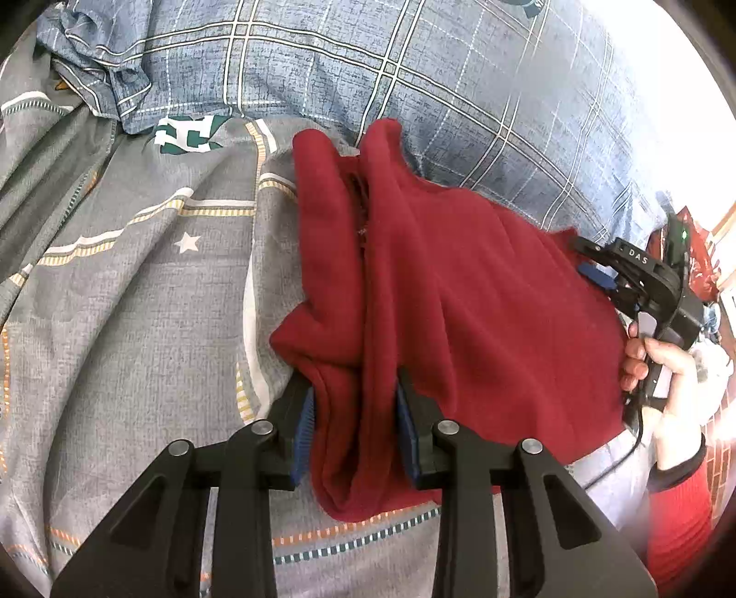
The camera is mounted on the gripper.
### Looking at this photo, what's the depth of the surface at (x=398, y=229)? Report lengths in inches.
4.9 in

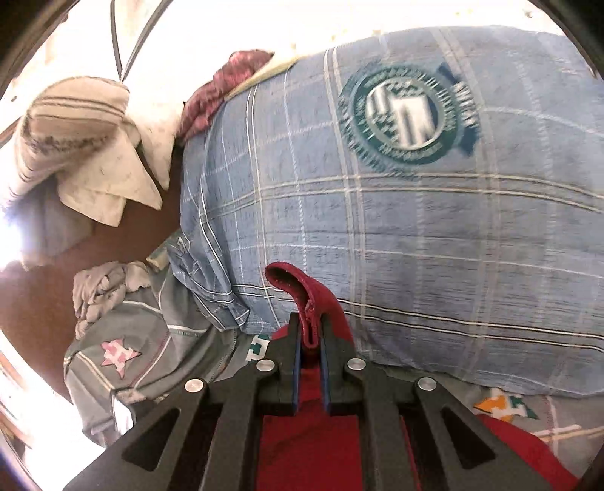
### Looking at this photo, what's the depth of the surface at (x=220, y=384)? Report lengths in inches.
2.7 in

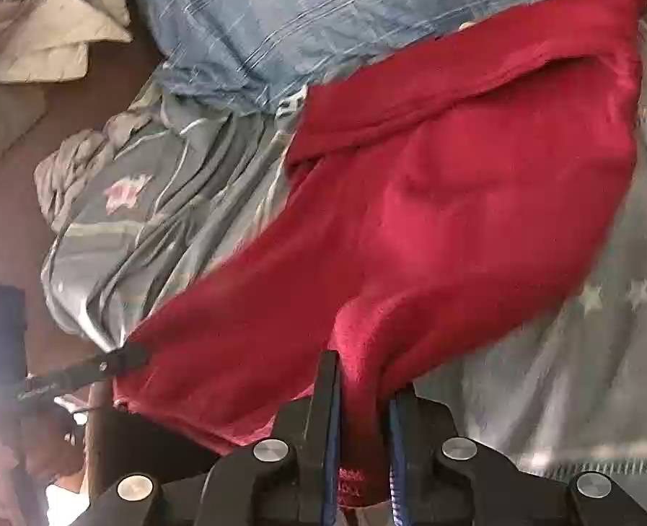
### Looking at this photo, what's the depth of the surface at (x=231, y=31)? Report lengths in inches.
26.6 in

